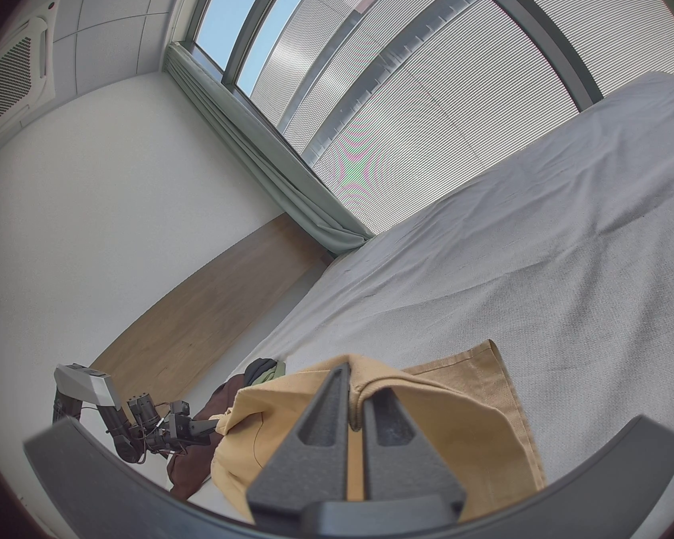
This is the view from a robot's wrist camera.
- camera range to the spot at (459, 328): 23 centimetres.
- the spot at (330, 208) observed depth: 118 centimetres.
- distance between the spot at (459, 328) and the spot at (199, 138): 180 centimetres.
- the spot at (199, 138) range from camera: 117 centimetres.
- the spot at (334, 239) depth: 122 centimetres.
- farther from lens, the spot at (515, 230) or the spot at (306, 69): The spot at (306, 69).
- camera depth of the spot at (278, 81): 98 centimetres.
